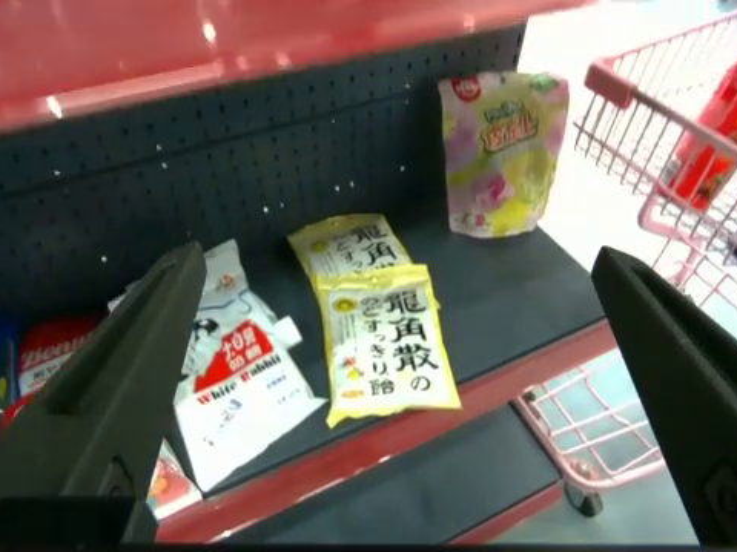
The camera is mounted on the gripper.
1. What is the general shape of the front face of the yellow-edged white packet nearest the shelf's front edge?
Roughly rectangular
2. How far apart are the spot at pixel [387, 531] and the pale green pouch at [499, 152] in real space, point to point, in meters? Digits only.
0.610
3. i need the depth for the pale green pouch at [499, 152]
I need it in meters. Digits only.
0.634
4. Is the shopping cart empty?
No, there is a red item inside the cart.
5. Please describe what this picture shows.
The picture shows a dark store shelf with red edges holding several bags of candy, with a shopping cart to the right and dark gripper fingers in the foreground.
